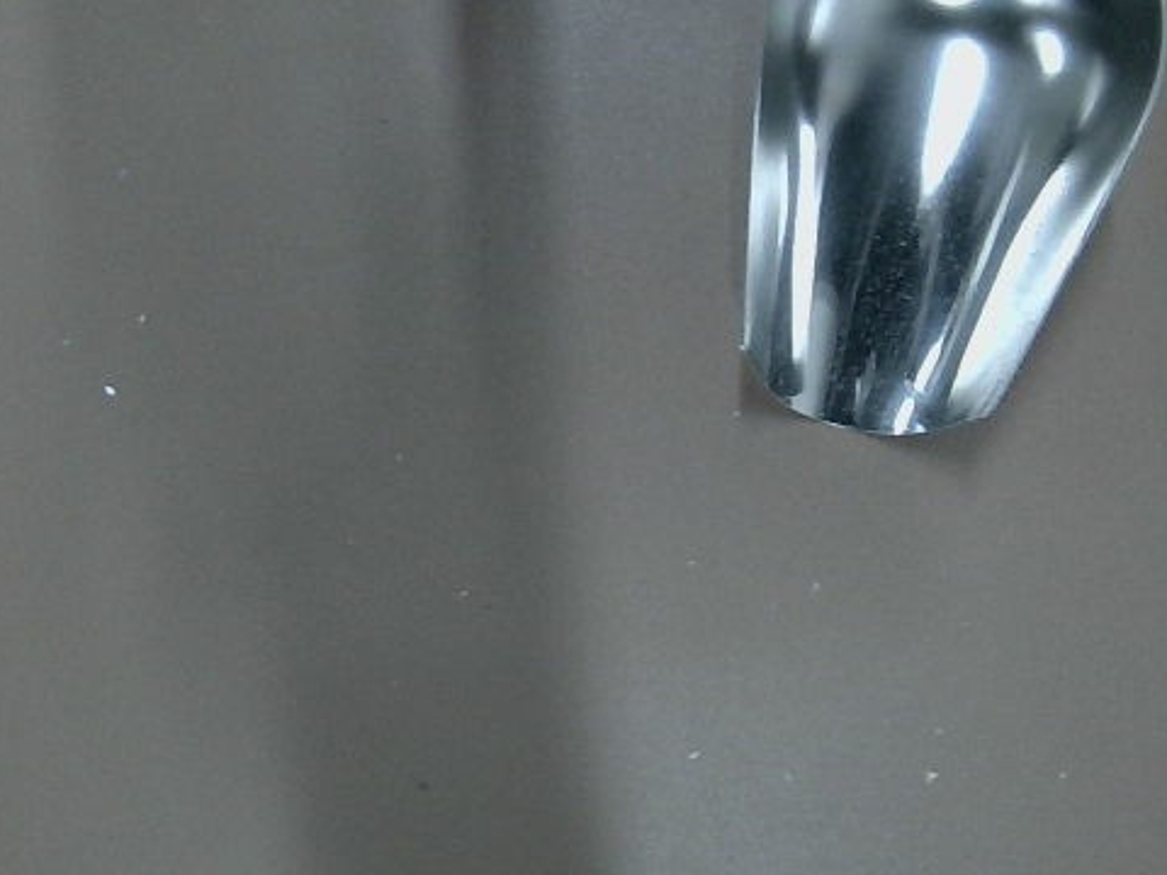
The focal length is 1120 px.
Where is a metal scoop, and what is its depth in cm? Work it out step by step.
Pixel: (966, 42)
Edge pixels: (757, 139), (1121, 169)
Size in the image = sqrt((1121 - 757)**2 + (169 - 139)**2) = 365 px
Actual size ~ 9.6 cm
Depth = focal length * actual size / size in the image = 1120 * 9.6 / 365 = 29.5 cm
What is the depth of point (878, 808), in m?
0.323
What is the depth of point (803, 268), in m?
0.300
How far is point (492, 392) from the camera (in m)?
0.325
